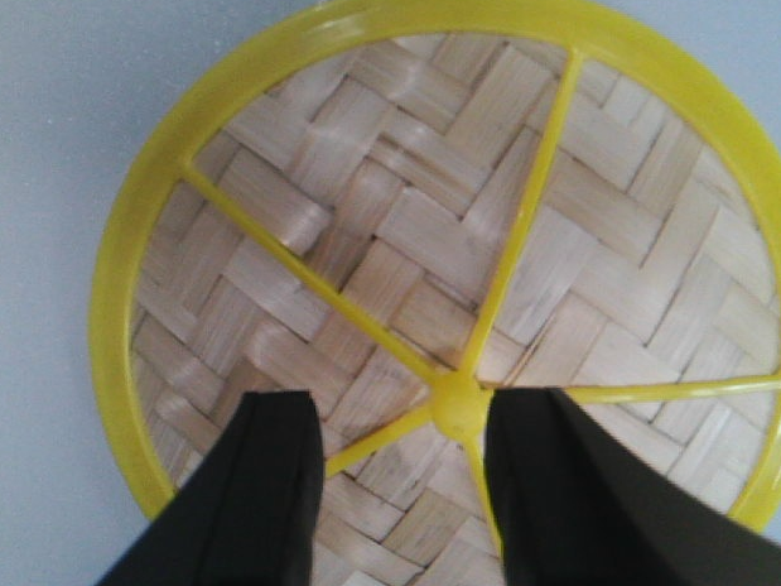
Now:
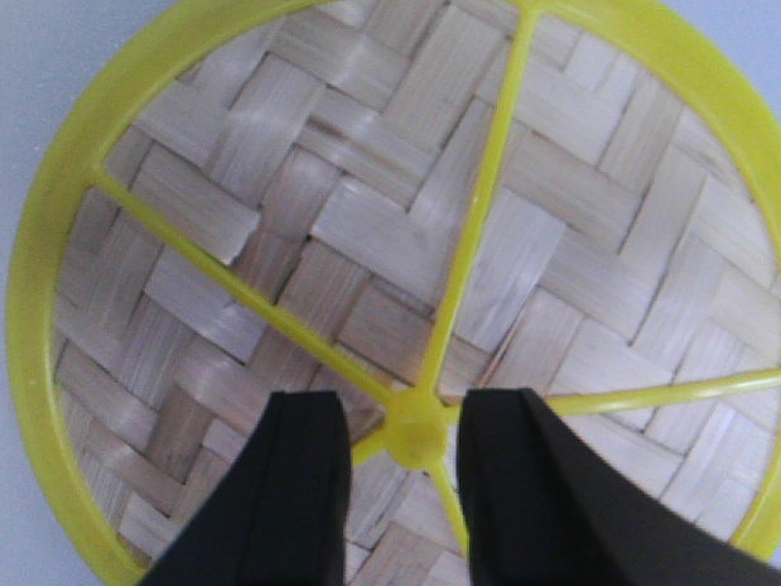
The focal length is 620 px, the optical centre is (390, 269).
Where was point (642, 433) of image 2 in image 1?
[650, 424]
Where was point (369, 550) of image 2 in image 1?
[403, 511]
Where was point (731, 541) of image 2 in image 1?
hidden
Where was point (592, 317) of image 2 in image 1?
[614, 320]
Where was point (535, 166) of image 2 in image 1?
[573, 187]
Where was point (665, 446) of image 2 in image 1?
[669, 436]
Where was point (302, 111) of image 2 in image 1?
[374, 128]
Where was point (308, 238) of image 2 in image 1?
[373, 237]
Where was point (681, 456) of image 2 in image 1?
[683, 446]
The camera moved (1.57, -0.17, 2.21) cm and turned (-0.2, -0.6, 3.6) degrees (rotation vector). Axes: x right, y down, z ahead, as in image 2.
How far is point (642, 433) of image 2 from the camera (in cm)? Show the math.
In image 1: (650, 424)
Lens distortion: small
Corrected for the turn = (650, 424) rotated by (0.2, 0.6, -3.6) degrees = (667, 406)
Disparity in y = 406 - 433 = -27 px
Pixels from centre = 406 - 269 = 137 px
Depth = (focal length * move down - pixels from centre * move ahead) / disparity = (620 * (-0.17) - 137 * 2.21) / (-27) = (-105.4 - 302.77) / (-27) = -408.17 / (-27) = 15.1 cm
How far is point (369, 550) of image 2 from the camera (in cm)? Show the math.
In image 1: (403, 511)
Lens distortion: small
Corrected for the turn = (403, 511) rotated by (0.2, 0.6, -3.6) degrees = (425, 507)
Disparity in x = 425 - 369 = 56 px
Pixels from centre = 425 - 390 = 35 px
Depth = (focal length * move right - pixels from centre * move ahead) / disparity = (620 * 1.57 - 35 * 2.21) / 56 = (973.4 - 77.35) / 56 = 896.05 / 56 = 16.0 cm
